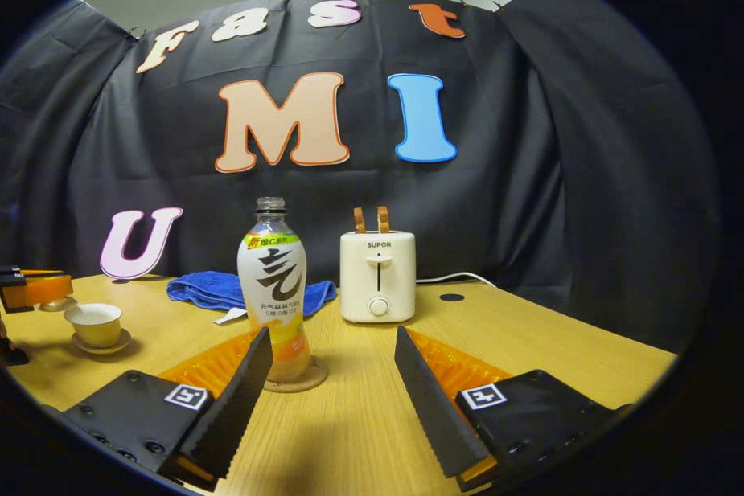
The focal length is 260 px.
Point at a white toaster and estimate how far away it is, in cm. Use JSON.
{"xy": [379, 254], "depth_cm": 42.2}
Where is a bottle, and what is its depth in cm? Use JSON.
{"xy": [271, 252], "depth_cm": 22.0}
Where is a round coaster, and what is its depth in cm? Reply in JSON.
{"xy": [314, 375], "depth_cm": 25.5}
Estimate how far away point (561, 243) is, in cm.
59.0
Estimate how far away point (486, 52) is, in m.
0.624
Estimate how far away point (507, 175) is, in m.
0.638
